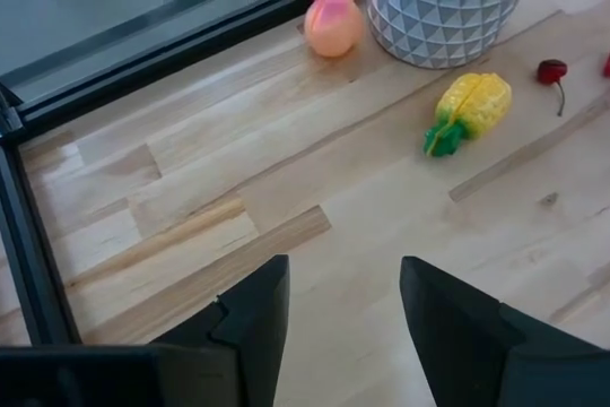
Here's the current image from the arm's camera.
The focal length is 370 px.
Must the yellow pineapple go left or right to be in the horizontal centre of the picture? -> left
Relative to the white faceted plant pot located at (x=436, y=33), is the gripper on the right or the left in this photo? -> left
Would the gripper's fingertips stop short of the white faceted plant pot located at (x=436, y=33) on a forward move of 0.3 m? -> no
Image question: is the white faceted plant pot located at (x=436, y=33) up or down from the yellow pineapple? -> up
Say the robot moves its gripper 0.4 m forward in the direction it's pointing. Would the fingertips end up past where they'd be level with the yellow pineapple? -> yes
